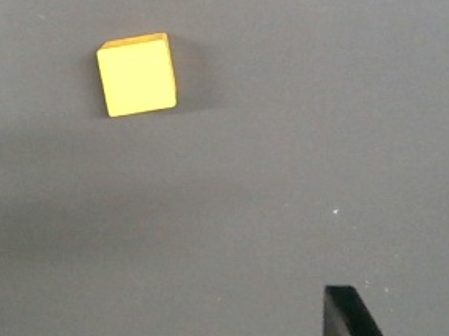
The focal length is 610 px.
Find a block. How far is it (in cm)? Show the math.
Location: (134, 65)
Edge pixels: (131, 39), (143, 110)
Apparent size = √((143 - 131)² + (110 - 39)²) = 72 px
Real size ≈ 5.2 cm
Depth = focal length × real size / apparent size = 610 × 5.2 / 72 = 44.1 cm
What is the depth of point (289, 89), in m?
0.492
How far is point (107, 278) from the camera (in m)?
0.524
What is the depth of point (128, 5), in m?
0.479
